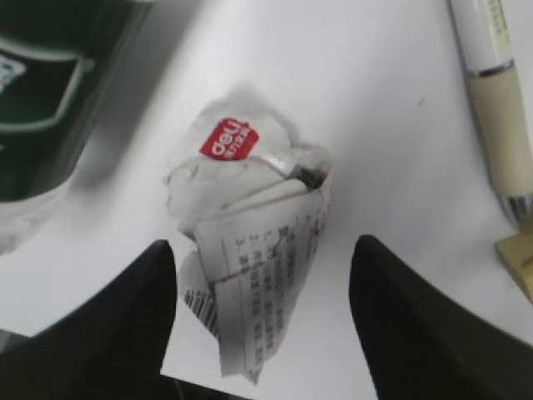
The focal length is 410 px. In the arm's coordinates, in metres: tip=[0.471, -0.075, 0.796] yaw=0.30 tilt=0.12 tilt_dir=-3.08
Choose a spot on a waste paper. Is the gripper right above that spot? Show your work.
Waste paper: pixel (250, 242)
Going straight down, the gripper lands at: (264, 270)
Error right in the image ≈ -0.003 m
Error up in the image ≈ 0.014 m
Image right, in the arm's axes = (cos(yaw), sin(yaw)) = (cos(0.30), sin(0.30)) = (0.955, 0.296)
Image up, in the arm's axes = (-sin(yaw), cos(yaw)) = (-0.296, 0.955)
Move = error right × image right + error up × image up = -0.003 × (0.955, 0.296) + 0.014 × (-0.296, 0.955) = (-0.007, 0.012) m
Goal = tip + move = (0.471, -0.075) + (-0.007, 0.012) = (0.464, -0.063) m
Length of the move = √((-0.007)² + 0.012²) = 0.014 m
Lined up (within 0.02 m)? 0.014 < 0.02, so yes
